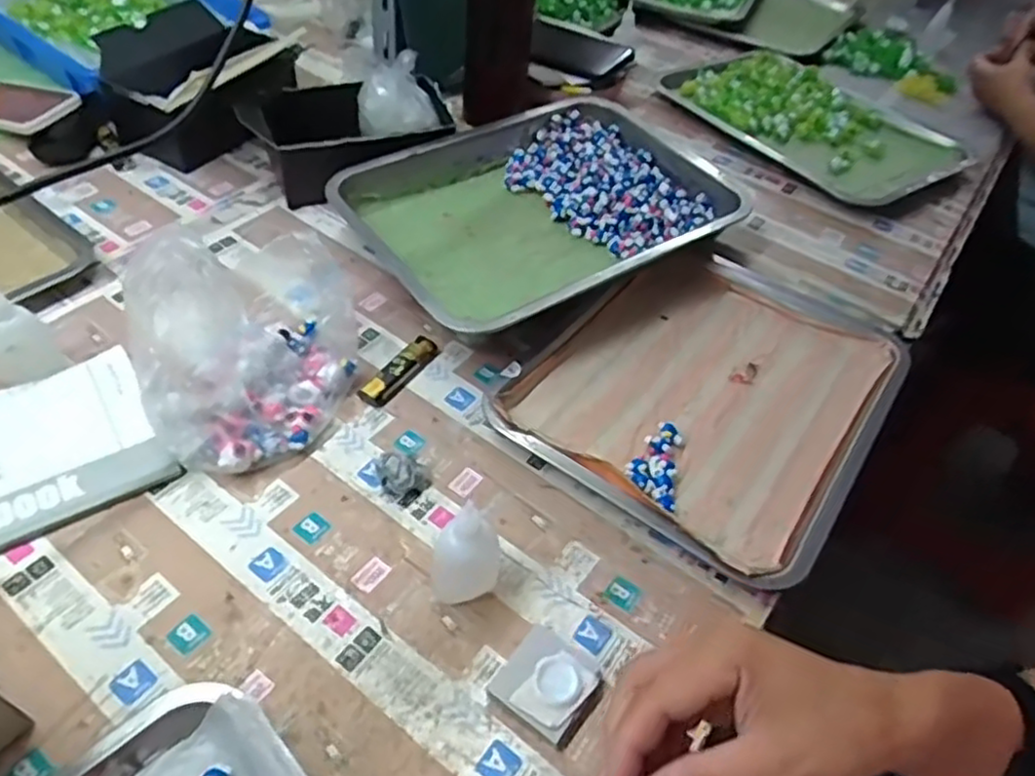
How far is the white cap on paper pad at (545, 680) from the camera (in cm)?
41.3
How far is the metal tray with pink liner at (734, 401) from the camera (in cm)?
58.3
